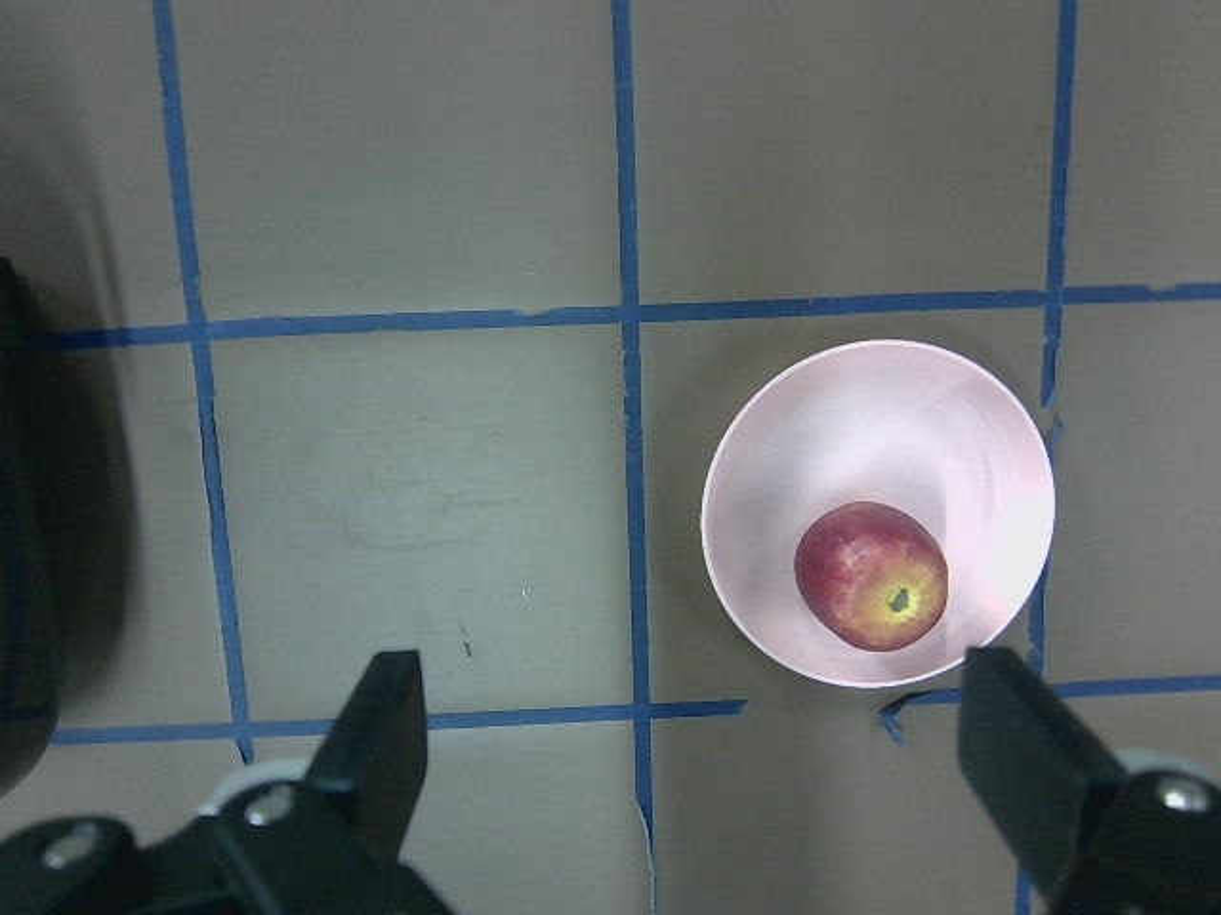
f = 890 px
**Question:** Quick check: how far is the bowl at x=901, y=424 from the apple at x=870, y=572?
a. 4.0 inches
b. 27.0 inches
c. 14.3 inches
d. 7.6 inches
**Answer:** a

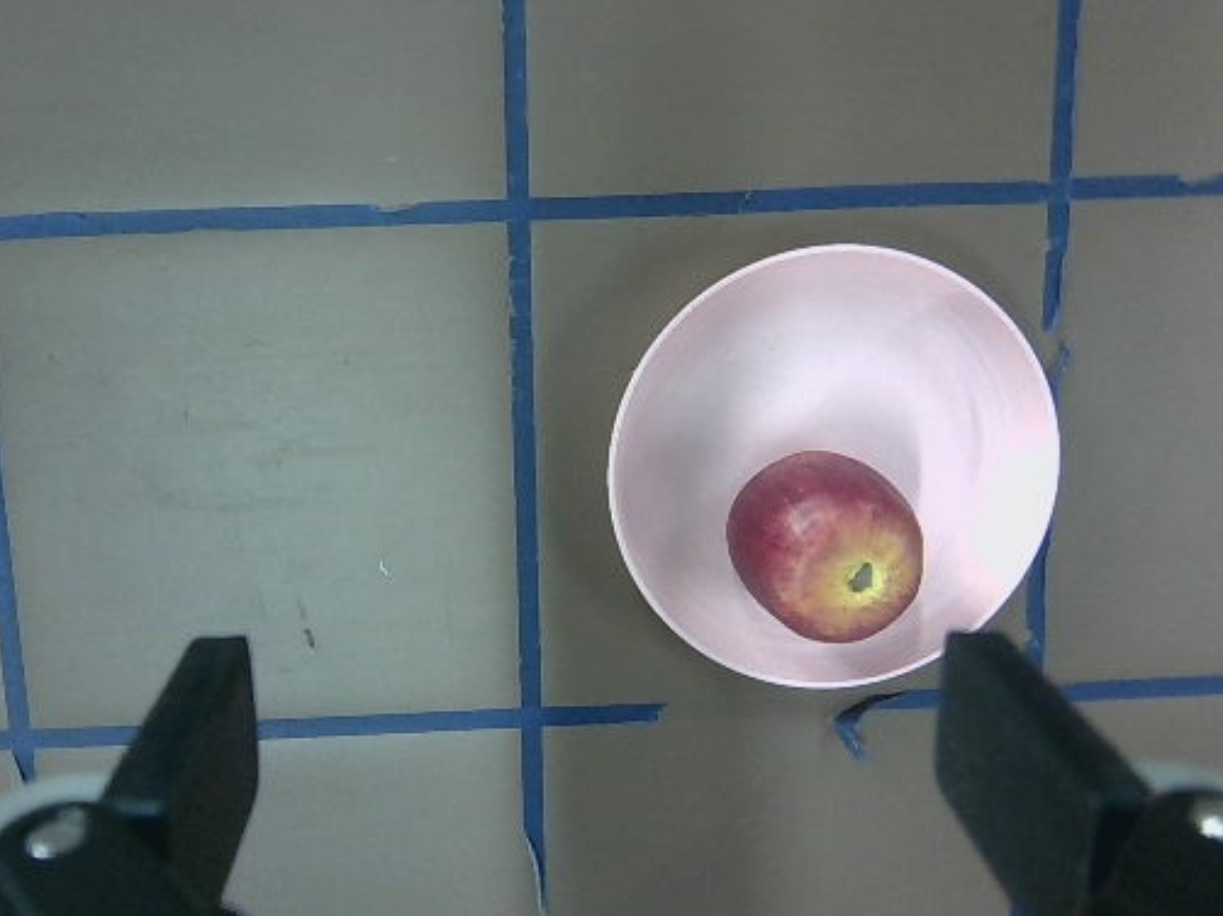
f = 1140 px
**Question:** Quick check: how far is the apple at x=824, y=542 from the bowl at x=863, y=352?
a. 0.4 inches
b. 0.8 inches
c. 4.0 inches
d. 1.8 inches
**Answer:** c

